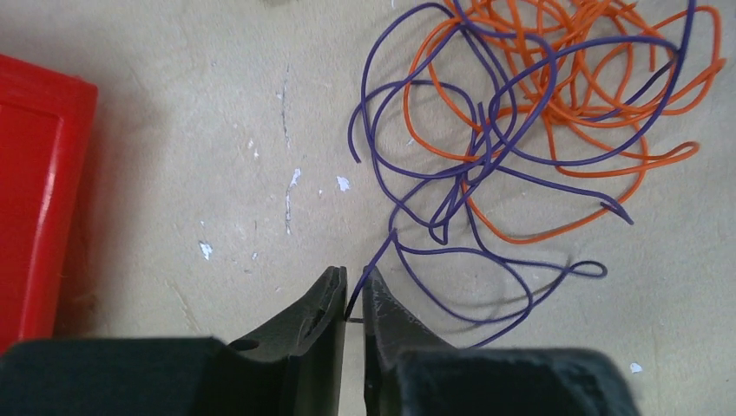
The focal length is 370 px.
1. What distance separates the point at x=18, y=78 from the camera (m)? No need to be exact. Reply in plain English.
The point at x=18, y=78 has a depth from the camera of 0.12 meters.
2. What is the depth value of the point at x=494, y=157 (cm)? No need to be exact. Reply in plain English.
The point at x=494, y=157 has a depth from the camera of 16 centimeters.
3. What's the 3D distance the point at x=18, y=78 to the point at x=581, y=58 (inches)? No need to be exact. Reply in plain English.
The actual distance between the point at x=18, y=78 and the point at x=581, y=58 is close to 8 inches.
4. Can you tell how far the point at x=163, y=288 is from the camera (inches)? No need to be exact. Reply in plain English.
From the lens, the point at x=163, y=288 is about 7 inches away.
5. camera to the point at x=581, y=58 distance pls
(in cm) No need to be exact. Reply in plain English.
The camera sees the point at x=581, y=58 at a depth of 16 centimeters.
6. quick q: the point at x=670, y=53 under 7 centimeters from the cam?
no
